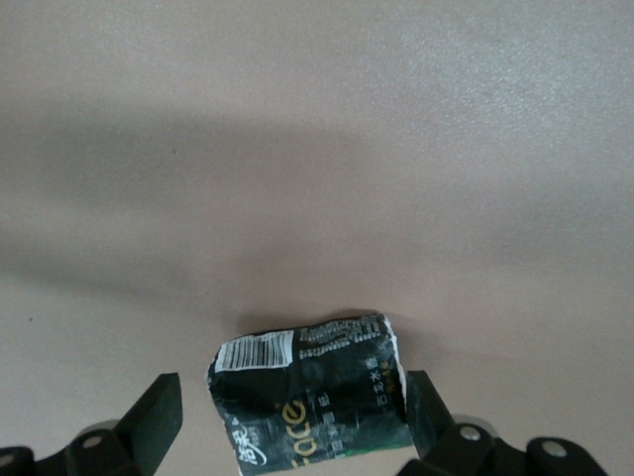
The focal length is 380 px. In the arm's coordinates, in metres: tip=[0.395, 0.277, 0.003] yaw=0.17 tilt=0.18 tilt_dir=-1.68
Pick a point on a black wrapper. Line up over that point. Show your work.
Black wrapper: pixel (309, 390)
Going straight down, the gripper lands at: (294, 379)
Offset right in the image: about 0.008 m
Offset up in the image: about 0.014 m, after correcting for the viewing angle (in raw pixels, the point is below the landing spot)
Image right, in the arm's axes = (cos(yaw), sin(yaw)) = (cos(0.17), sin(0.17)) = (0.986, 0.169)
Image up, in the arm's axes = (-sin(yaw), cos(yaw)) = (-0.169, 0.986)
Move = offset right * image right + offset up * image up = 0.008 * (0.986, 0.169) + 0.014 * (-0.169, 0.986) = (0.006, 0.015) m
New position = tip + move = (0.395, 0.277) + (0.006, 0.015) = (0.401, 0.292) m
Distance to move = sqrt(0.006^2 + 0.015^2) = 0.016 m
Lined up already (within 0.02 m)? 0.016 < 0.02, so yes
